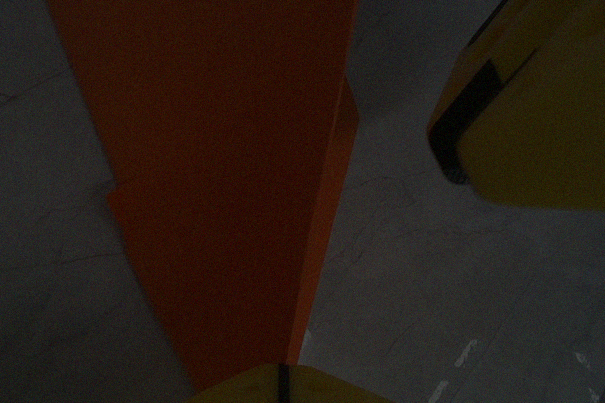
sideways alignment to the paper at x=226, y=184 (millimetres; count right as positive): -14
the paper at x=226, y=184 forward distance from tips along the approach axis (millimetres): 28
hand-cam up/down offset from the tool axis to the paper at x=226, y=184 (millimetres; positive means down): -40
